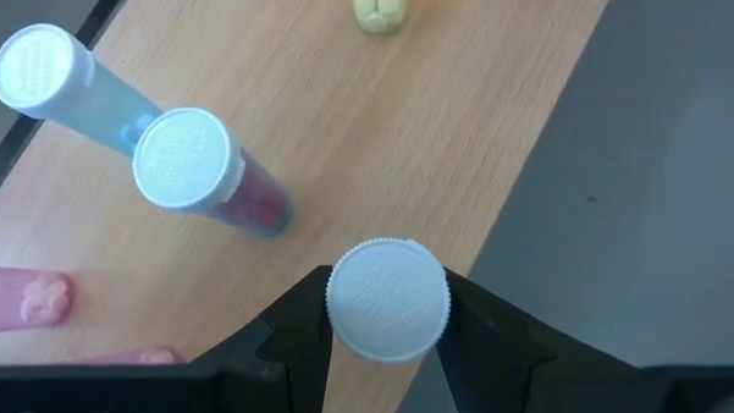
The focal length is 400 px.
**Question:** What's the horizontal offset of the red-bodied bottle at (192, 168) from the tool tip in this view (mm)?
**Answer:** 48 millimetres to the left.

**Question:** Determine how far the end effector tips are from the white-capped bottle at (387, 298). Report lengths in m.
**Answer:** ~0.022 metres.

